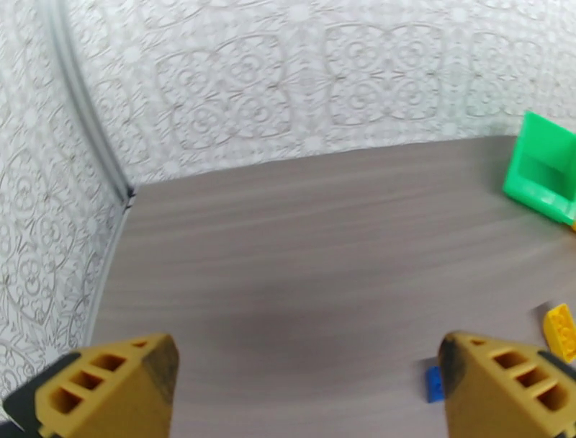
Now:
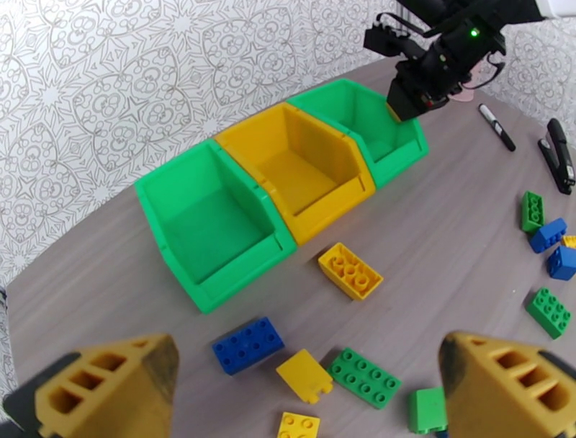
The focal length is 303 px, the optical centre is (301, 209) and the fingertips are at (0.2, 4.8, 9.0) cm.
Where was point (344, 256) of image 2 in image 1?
[564, 316]
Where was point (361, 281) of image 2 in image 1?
[570, 346]
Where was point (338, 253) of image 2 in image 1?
[560, 313]
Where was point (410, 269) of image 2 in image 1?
out of view
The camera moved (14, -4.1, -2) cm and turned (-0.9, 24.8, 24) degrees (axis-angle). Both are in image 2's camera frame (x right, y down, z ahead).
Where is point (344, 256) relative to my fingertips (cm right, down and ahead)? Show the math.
In image 1: (564, 316)
Lens distortion: too large to triangulate
Estimated depth ≈ 32.1 cm
Right of the camera = (x - centre x) · depth / focal length = (344 - 301) · 32.1 / 303 = 4.6 cm
Down from the camera = (y - centre y) · depth / focal length = (256 - 209) · 32.1 / 303 = 5.0 cm
From the fingertips = (right, down, depth) - fingertips = (4.6, 5.0, 32.1) - (0.2, 4.8, 9.0) = (4.4, 0.2, 23.1) cm
Between the fingers? no
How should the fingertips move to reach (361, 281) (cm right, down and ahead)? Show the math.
In image 1: (570, 346)
Lens distortion: too large to triangulate
Estimated depth ≈ 30.0 cm
Right of the camera ≈ 6.2 cm
Down from the camera ≈ 7.3 cm
From the fingertips = (right, down, depth) - fingertips = (6.2, 7.3, 30.0) - (0.2, 4.8, 9.0) = (6.0, 2.5, 21.0) cm
Between the fingers? no
